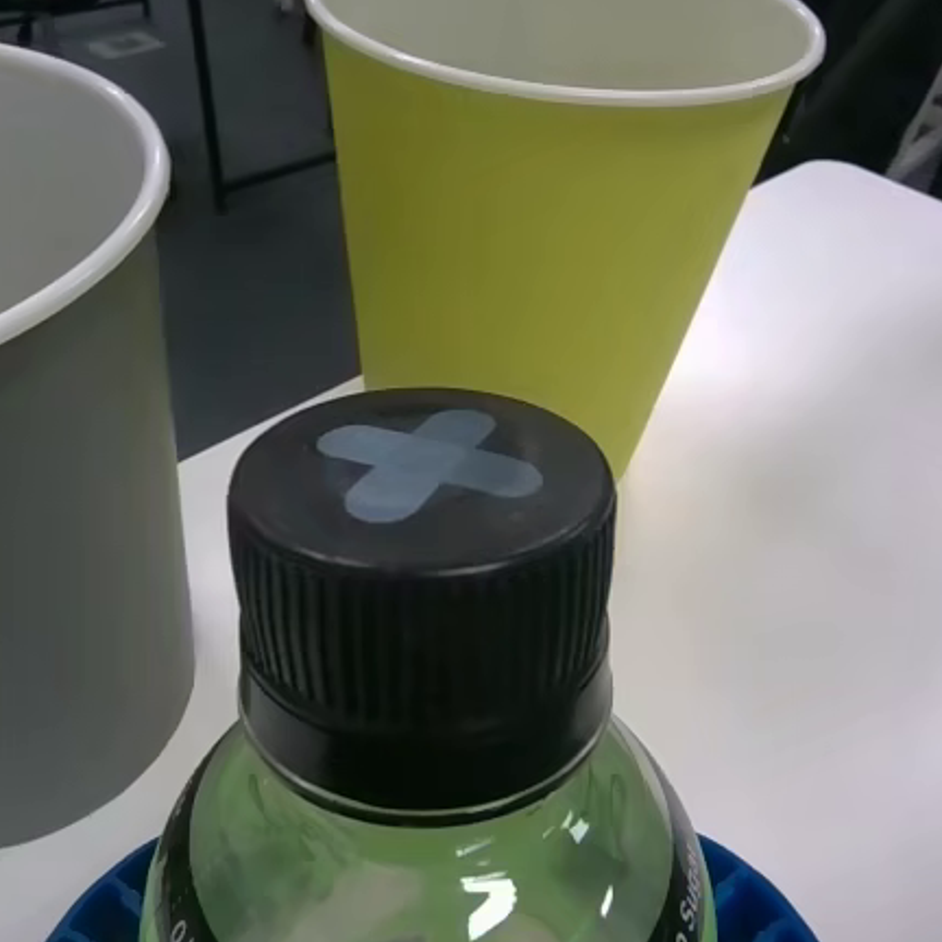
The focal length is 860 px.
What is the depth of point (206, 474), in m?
0.478
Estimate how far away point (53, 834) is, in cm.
33.6
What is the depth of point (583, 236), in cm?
32.5
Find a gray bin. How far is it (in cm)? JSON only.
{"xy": [55, 622], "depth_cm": 25.7}
